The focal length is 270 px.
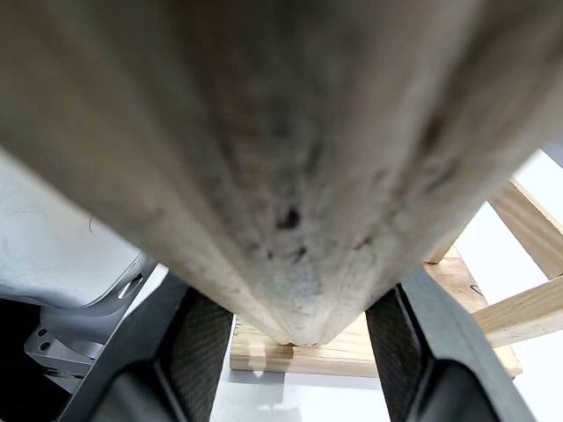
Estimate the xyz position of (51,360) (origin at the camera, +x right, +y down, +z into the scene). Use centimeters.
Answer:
(-25.2, 14.6, 28.3)

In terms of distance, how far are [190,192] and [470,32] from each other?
0.145ft

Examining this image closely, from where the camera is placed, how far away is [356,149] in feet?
0.13

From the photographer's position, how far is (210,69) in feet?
0.11

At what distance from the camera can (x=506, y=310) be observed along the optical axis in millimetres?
173

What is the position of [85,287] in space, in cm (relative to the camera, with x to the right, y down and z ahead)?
(-14.3, 4.5, 19.0)

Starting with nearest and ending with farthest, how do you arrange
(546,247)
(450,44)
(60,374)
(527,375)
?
(450,44) < (546,247) < (527,375) < (60,374)

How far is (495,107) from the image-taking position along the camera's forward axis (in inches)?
1.48

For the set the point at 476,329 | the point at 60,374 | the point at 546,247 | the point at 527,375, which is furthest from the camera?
the point at 60,374

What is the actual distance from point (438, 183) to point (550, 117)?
1.7 centimetres

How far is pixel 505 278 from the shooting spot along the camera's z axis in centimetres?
30.4

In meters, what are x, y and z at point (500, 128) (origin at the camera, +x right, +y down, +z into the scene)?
(0.032, -0.014, 0.039)

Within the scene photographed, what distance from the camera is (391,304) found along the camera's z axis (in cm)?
6.7

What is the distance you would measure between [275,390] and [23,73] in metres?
0.23

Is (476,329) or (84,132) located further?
(476,329)

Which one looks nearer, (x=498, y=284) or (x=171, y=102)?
(x=171, y=102)

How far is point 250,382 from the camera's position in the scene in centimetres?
21.2

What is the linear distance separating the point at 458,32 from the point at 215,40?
0.097 ft

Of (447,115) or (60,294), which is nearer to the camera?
(447,115)

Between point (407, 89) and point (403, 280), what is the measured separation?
0.152ft

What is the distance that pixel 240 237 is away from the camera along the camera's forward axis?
0.05 meters

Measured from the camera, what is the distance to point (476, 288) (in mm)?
267

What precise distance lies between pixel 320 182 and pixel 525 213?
0.22 meters
